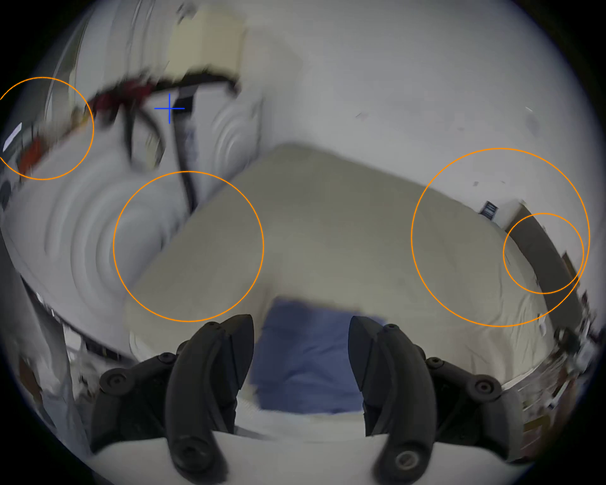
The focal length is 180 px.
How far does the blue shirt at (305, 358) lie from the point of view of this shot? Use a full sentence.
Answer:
Relative to the camera, the blue shirt at (305, 358) sits at a depth of 27.9 centimetres.
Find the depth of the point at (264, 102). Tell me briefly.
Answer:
The point at (264, 102) sits 89.2 centimetres from the camera.
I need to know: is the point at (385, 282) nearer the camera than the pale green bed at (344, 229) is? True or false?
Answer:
true
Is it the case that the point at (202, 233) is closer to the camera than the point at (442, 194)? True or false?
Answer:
true
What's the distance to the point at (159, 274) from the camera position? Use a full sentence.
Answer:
From the lens, the point at (159, 274) is about 35.7 centimetres away.
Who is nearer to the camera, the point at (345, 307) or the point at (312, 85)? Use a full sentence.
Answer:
Of the point at (345, 307) and the point at (312, 85), the one in front from the camera's view is the point at (345, 307).
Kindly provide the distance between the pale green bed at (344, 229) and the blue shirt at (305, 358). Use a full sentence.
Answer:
The pale green bed at (344, 229) and the blue shirt at (305, 358) sit about 40.0 centimetres from each other.
